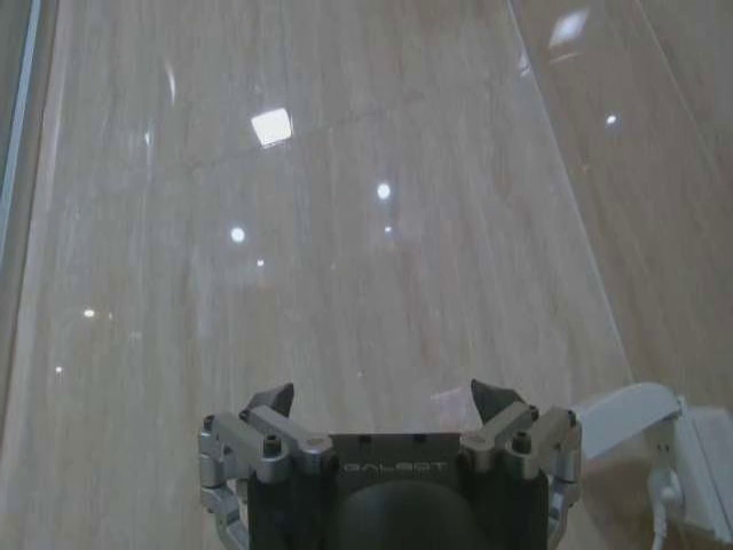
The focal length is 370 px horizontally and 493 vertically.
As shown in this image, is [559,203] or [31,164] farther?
[31,164]

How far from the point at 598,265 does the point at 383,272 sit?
0.31 metres

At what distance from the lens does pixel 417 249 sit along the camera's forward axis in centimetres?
56.8

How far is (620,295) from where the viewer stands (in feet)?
1.57

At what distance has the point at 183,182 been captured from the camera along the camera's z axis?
2.199 feet

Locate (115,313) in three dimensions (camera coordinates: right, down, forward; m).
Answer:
(-0.417, 0.035, 0.602)

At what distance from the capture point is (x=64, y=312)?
61.5 centimetres

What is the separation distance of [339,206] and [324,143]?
0.350ft

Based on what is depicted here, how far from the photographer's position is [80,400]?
0.56 meters

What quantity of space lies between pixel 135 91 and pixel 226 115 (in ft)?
0.76

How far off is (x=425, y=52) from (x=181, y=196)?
0.49 metres

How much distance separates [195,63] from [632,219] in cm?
81.5

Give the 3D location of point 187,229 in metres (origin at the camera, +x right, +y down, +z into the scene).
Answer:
(-0.315, -0.072, 0.636)

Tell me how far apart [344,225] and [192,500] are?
365 millimetres

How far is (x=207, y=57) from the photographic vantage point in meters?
0.77

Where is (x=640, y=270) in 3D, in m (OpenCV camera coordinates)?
(0.324, -0.013, 0.437)

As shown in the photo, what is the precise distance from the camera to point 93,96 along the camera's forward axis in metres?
0.78

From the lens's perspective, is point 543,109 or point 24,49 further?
point 24,49

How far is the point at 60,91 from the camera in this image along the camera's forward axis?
800mm

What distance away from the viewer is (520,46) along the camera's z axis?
0.66 meters

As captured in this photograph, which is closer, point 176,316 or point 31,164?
point 176,316
